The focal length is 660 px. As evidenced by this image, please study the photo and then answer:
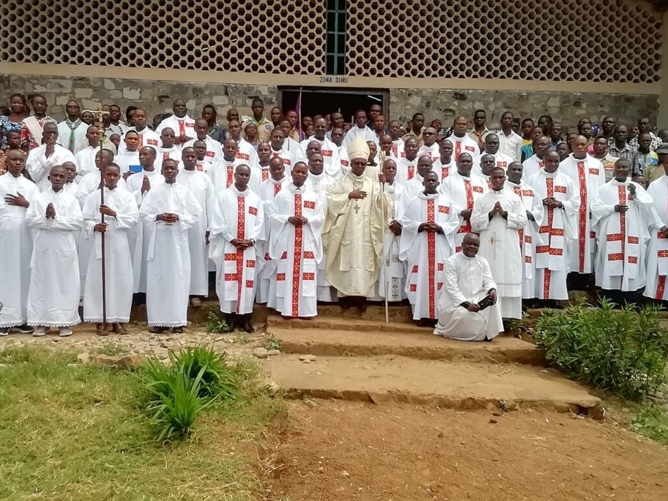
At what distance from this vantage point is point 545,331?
6.86 metres

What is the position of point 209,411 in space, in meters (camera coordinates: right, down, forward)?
(-0.88, 1.14, 4.64)

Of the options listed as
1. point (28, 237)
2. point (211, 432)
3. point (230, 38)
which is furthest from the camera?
point (230, 38)

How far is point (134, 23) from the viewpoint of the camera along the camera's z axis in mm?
11918

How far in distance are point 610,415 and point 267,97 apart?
8197 mm

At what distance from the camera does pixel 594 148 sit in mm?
8968

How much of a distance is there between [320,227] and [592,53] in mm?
7931

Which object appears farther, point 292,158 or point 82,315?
point 292,158

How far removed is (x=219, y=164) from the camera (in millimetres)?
8418

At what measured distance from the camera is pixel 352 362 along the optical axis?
20.9ft

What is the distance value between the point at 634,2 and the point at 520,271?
804 cm

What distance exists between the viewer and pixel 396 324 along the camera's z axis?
7.43 m

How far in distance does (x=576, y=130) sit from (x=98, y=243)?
7.98 m

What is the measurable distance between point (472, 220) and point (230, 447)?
4.22m

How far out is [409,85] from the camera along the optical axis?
39.8 ft

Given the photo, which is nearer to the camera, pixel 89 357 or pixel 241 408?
pixel 241 408

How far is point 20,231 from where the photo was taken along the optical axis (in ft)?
22.8

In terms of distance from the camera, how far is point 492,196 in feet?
24.3

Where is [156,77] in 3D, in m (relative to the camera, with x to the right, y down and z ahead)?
(-3.16, -3.08, 11.67)

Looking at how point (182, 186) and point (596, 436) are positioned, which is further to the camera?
point (182, 186)

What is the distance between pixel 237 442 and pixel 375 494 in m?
0.97

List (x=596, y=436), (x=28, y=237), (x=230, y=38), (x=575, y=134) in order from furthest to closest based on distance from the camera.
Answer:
(x=230, y=38) → (x=575, y=134) → (x=28, y=237) → (x=596, y=436)

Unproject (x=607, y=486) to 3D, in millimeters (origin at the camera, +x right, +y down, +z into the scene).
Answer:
(1734, 1500, 4241)
